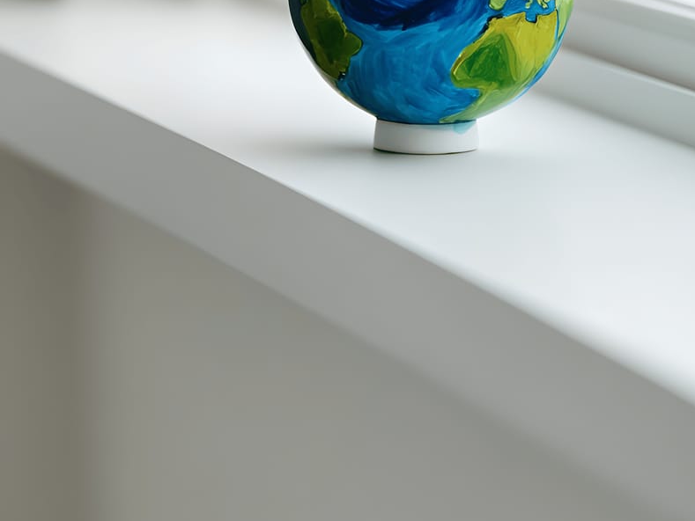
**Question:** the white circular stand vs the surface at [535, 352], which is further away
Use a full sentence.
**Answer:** Of the white circular stand and the surface at [535, 352], the camera is farther from the white circular stand.

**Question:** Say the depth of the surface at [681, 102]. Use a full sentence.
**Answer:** The camera is separated from the surface at [681, 102] by 66.3 centimeters.

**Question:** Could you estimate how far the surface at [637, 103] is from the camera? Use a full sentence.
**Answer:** The surface at [637, 103] lies at roughly 68.2 centimeters from the camera.

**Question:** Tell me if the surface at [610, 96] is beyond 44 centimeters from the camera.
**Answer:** yes

